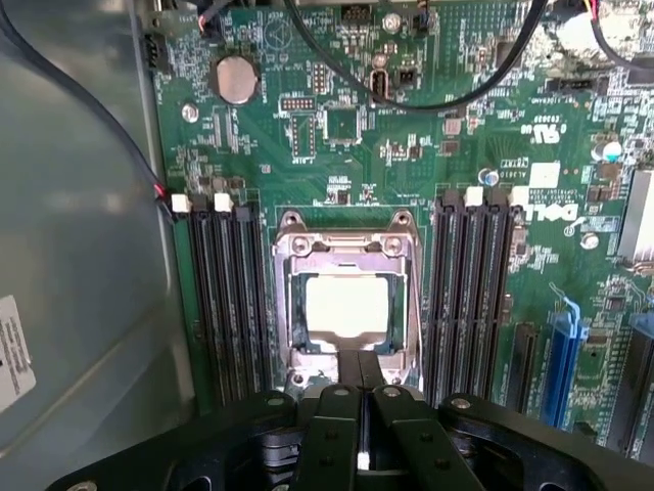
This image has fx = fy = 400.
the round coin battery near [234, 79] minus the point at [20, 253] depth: 6.6 cm
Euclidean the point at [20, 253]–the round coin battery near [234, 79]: 11.3 cm
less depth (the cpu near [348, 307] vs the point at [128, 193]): The point at [128, 193]
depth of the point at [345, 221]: 20.4 cm
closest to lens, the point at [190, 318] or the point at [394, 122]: The point at [394, 122]
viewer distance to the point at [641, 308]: 20.8 cm
